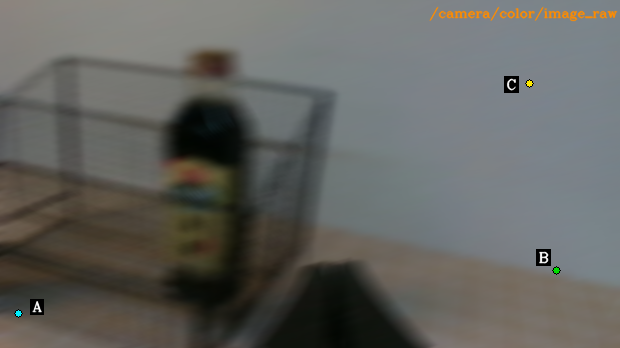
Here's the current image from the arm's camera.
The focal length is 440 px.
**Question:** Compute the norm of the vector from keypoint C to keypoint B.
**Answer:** 25.4cm

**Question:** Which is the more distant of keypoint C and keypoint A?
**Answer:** keypoint C

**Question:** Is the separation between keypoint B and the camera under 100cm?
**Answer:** yes

